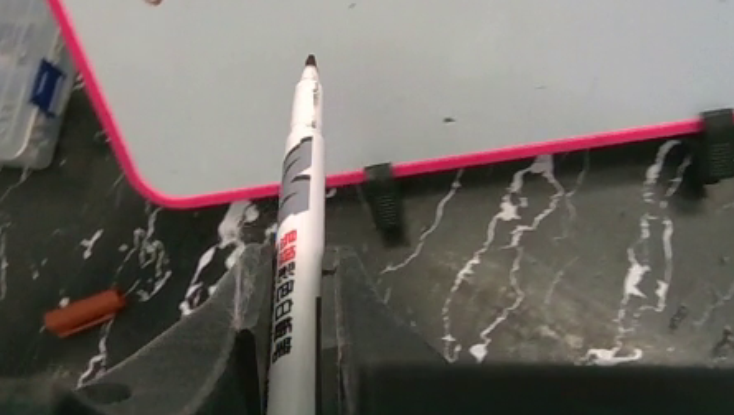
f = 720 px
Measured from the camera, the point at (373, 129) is 0.327 m away.
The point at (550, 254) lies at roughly 0.345 m from the camera.
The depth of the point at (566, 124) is 0.322 m.
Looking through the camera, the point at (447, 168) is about 0.339 m away.
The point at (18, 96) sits 0.368 m from the camera.
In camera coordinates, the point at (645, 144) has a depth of 0.351 m.
